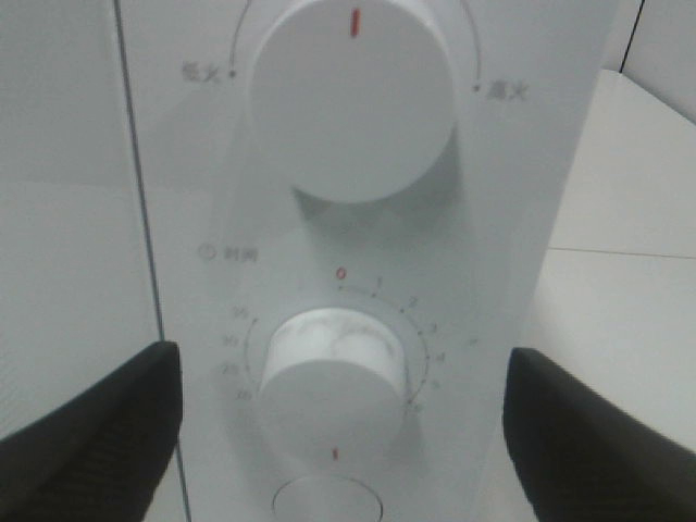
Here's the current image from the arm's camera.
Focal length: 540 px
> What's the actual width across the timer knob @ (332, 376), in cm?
About 3 cm, judging by the image.
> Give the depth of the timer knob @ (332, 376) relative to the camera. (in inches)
I'd estimate 5 in.
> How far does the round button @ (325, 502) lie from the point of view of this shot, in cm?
I'd estimate 17 cm.
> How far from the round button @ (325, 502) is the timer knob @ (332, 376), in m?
I'd say 0.07 m.
